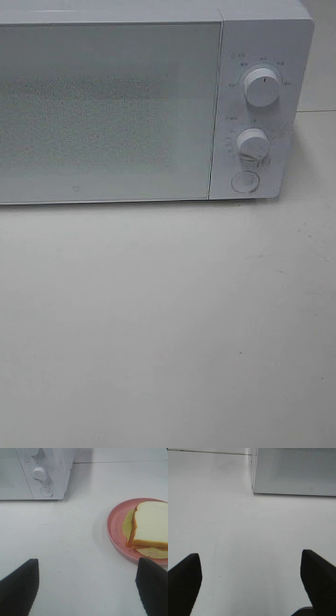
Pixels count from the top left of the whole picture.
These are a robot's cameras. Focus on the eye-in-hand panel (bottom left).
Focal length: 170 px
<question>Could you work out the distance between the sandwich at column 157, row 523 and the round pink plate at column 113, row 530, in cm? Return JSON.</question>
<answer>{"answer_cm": 11.1}</answer>
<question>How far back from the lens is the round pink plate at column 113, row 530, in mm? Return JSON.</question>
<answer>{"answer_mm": 457}</answer>
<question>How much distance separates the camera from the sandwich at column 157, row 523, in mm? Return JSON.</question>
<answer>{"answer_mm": 402}</answer>
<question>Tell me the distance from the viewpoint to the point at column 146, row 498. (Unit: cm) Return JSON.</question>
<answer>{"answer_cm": 48.9}</answer>
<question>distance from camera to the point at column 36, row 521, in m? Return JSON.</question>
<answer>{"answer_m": 0.508}</answer>
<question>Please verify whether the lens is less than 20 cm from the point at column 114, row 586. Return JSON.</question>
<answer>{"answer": false}</answer>
